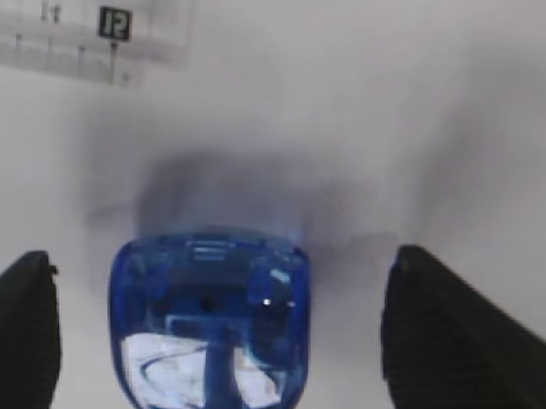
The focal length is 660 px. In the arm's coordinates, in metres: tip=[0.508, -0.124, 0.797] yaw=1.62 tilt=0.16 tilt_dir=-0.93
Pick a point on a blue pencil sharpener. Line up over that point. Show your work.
Blue pencil sharpener: pixel (209, 332)
Spot straight below the gripper: (217, 268)
Gap right in the picture ≈ 0.000 m
Gap up in the picture ≈ -0.009 m
Picture right, in the arm's axes = (cos(yaw), sin(yaw)) = (cos(1.62), sin(1.62)) = (-0.049, 0.999)
Picture up, in the arm's axes = (-sin(yaw), cos(yaw)) = (-0.999, -0.049)
Move = gap right · picture right + gap up · picture up = 0.000 · (-0.049, 0.999) + (-0.009) · (-0.999, -0.049) = (0.009, 0.000) m
Goal = tip + move = (0.508, -0.124) + (0.009, 0.000) = (0.517, -0.124) m
Length of the move = √(0.009² + 0.000²) = 0.009 m
Lined up before the move (within 0.02 m)? 0.009 < 0.02, so yes
